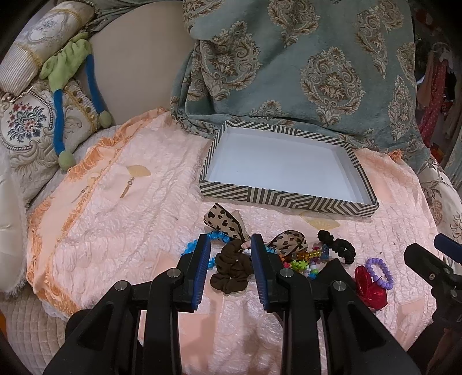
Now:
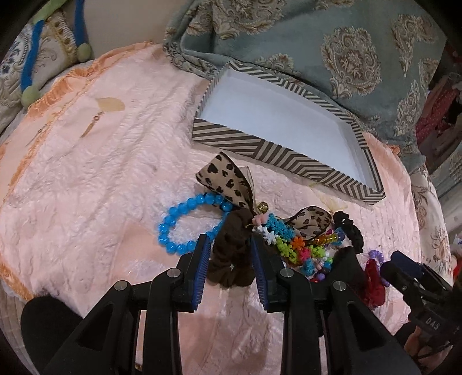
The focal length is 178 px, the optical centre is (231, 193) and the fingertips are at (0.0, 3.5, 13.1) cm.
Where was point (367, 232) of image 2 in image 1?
[363, 243]
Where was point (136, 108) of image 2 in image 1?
[159, 173]
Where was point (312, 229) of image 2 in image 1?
[292, 248]
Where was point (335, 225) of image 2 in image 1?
[322, 242]
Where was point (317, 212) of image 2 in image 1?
[294, 234]
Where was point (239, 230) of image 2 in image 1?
[232, 253]
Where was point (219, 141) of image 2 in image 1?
[221, 193]
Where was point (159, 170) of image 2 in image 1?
[179, 219]
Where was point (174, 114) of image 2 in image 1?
[186, 177]
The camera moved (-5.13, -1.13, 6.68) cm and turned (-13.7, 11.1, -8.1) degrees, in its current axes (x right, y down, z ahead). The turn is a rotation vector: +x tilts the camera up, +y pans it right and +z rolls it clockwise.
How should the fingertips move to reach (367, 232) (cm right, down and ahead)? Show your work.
Same point in image 1: (363, 243)
Lens distortion: too large to triangulate
Depth by eye ≈ 21.4 cm
Right of the camera ≈ 21.4 cm
Down from the camera ≈ 6.1 cm
From the fingertips = (right, down, depth) - fingertips = (21.4, 6.1, 21.4) - (0.0, 3.5, 13.1) = (21.4, 2.6, 8.3) cm
Between the fingers? no
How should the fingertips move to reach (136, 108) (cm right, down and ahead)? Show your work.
Same point in image 1: (159, 173)
Lens distortion: too large to triangulate
Depth by eye ≈ 21.9 cm
Right of the camera ≈ -14.4 cm
Down from the camera ≈ -13.0 cm
From the fingertips = (right, down, depth) - fingertips = (-14.4, -13.0, 21.9) - (0.0, 3.5, 13.1) = (-14.4, -16.5, 8.8) cm
Between the fingers? no
